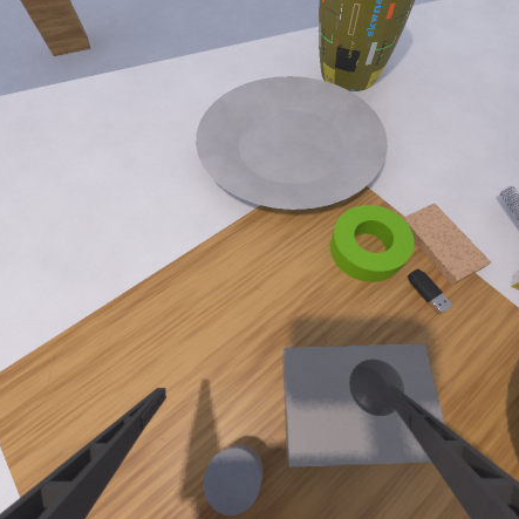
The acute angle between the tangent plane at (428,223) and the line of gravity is 90°.
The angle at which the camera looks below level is 59°.
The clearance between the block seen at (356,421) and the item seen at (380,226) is 6.0 centimeters.
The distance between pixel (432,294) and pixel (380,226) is 7.0 centimeters.
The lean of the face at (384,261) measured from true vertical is 90°.
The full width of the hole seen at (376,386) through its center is 3.3 centimeters.
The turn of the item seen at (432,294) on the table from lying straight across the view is 60°.
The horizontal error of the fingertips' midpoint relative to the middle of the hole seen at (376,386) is 6.2 centimeters.
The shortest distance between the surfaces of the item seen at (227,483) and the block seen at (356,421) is 1.6 centimeters.
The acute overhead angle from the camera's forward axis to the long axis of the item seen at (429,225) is 23°.
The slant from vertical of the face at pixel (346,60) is 10°.
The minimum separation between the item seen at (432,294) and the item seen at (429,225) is 1.5 centimeters.
